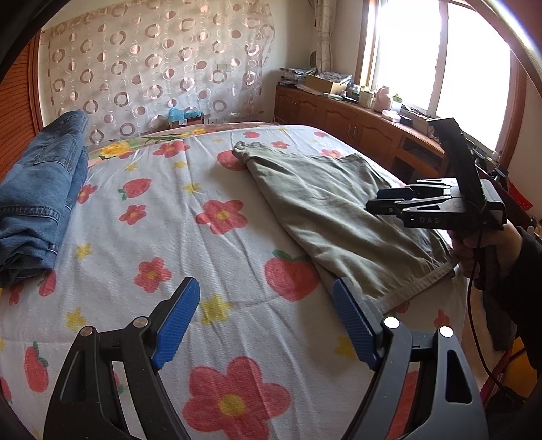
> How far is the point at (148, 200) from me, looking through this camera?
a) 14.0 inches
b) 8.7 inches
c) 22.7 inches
b
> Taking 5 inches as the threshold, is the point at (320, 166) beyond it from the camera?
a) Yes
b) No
a
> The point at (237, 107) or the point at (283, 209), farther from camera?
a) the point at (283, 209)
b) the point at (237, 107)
b
